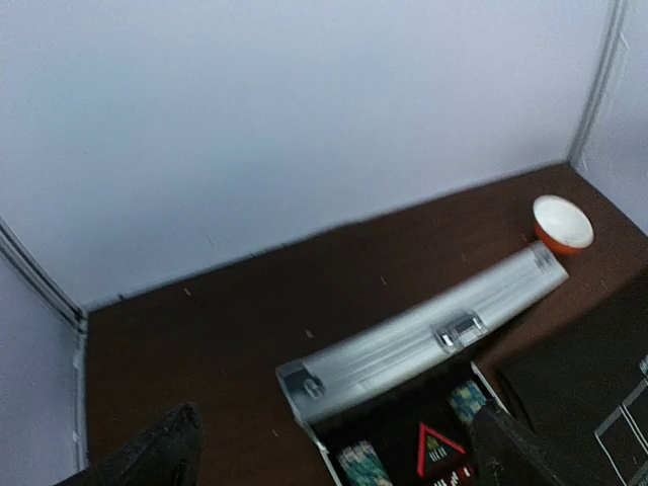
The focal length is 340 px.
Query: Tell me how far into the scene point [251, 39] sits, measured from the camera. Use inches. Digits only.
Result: 13.4
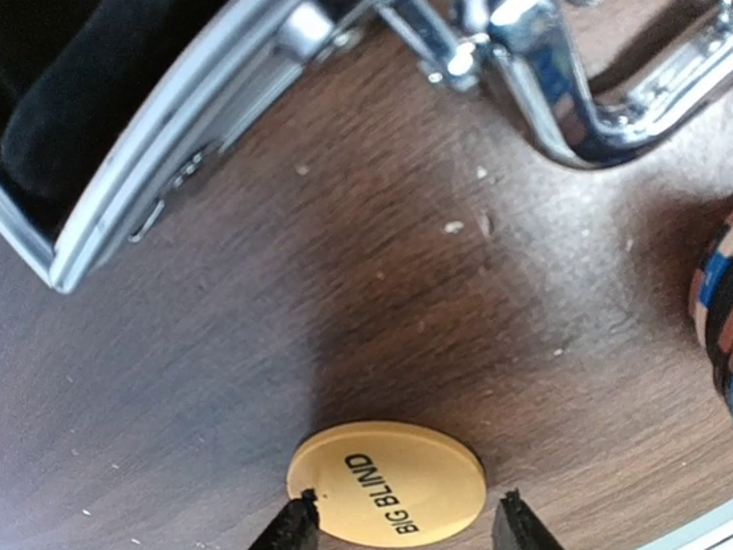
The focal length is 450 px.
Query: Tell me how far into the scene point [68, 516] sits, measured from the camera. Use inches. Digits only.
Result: 5.5
